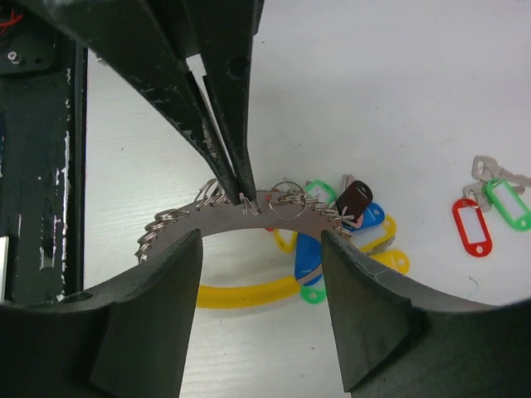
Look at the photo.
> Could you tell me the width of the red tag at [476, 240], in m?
0.023 meters
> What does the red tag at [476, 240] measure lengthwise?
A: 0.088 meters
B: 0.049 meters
B
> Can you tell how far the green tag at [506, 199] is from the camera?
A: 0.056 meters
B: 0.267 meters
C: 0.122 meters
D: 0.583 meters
B
